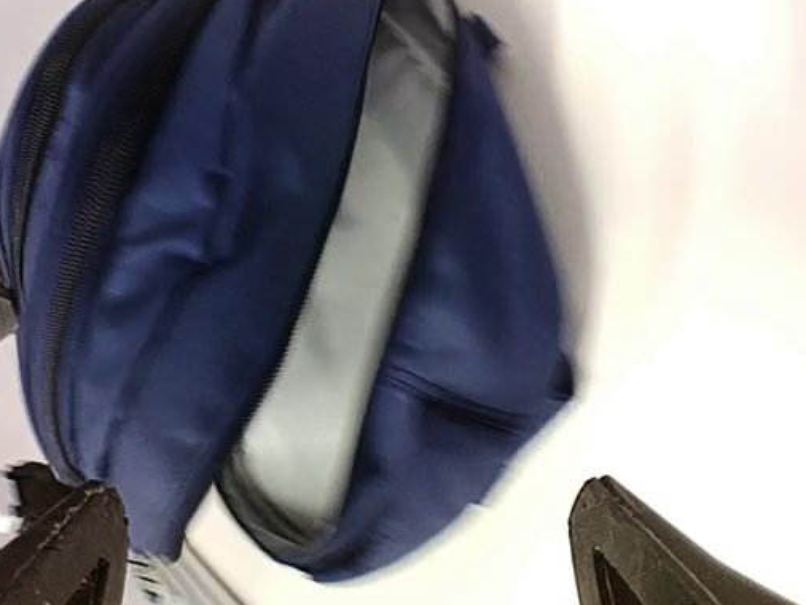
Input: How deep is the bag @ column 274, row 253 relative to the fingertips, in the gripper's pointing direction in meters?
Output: 0.090
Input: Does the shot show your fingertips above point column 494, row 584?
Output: yes
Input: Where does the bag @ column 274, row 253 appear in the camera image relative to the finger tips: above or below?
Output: above
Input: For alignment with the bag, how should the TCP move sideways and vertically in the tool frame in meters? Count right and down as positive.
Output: (-0.027, -0.007)
